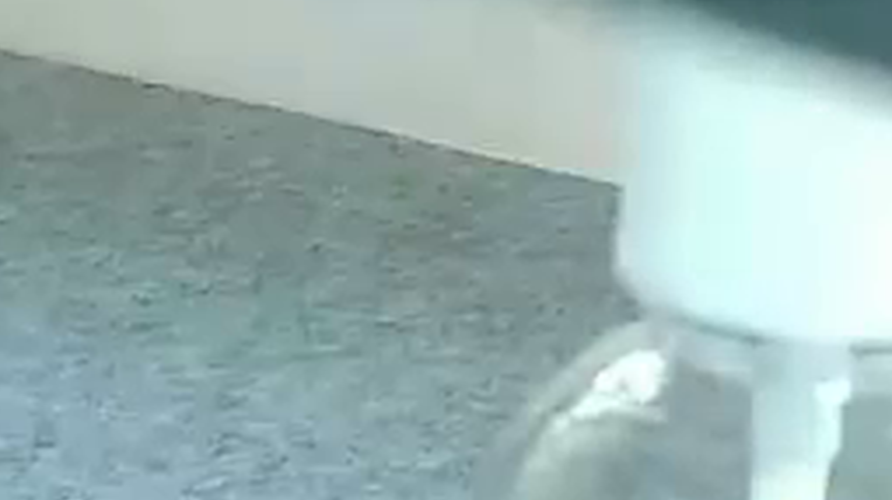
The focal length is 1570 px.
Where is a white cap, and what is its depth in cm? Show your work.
Location: (816, 201)
Opposite edges: (796, 341), (845, 69)
Span in the image = √((845 - 796)² + (341 - 69)²) = 276 px
True span ≈ 1.6 cm
Depth = focal length · true span / span in the image = 1570 · 1.6 / 276 = 9.1 cm
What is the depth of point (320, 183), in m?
0.554
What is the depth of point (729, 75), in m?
0.091
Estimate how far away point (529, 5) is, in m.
0.549
